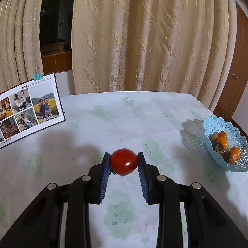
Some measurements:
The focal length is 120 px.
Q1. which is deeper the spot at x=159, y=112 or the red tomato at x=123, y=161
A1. The spot at x=159, y=112 is further.

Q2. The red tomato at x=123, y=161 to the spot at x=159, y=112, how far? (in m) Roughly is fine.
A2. Close to 0.31m.

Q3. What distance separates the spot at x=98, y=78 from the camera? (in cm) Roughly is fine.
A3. Roughly 60cm from the viewpoint.

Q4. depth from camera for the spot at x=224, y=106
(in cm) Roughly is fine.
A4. Maybe 132cm.

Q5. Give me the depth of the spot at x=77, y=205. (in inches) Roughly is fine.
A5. About 2in.

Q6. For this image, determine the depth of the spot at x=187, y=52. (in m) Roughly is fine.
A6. I'd estimate 0.60m.

